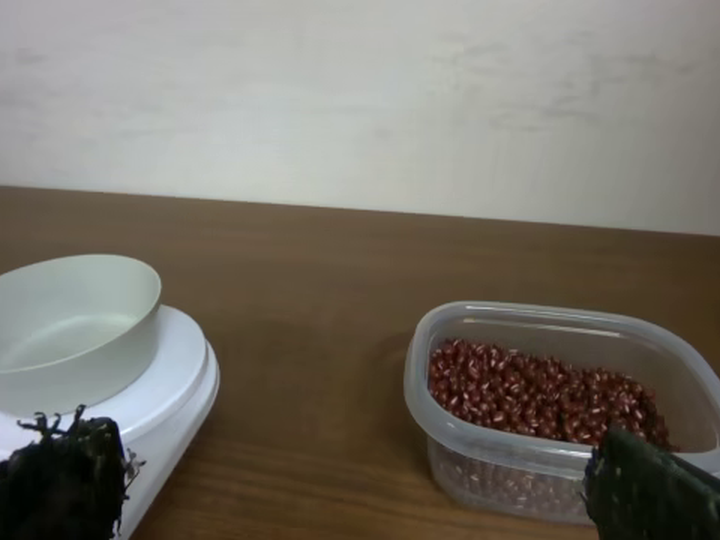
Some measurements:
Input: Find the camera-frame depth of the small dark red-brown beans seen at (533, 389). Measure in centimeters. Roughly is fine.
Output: The small dark red-brown beans seen at (533, 389) has a depth from the camera of 27 cm.
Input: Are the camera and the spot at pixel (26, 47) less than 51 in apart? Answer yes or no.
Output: yes
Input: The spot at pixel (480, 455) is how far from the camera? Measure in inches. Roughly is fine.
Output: The z-distance from the camera to the spot at pixel (480, 455) is 9 in.
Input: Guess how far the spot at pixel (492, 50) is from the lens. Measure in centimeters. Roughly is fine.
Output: In this image, the depth of the spot at pixel (492, 50) is roughly 52 cm.
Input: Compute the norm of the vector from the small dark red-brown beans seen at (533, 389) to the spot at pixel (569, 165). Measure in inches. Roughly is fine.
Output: The distance separating the small dark red-brown beans seen at (533, 389) and the spot at pixel (569, 165) is roughly 15 in.
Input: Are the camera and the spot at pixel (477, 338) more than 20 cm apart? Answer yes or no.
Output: yes
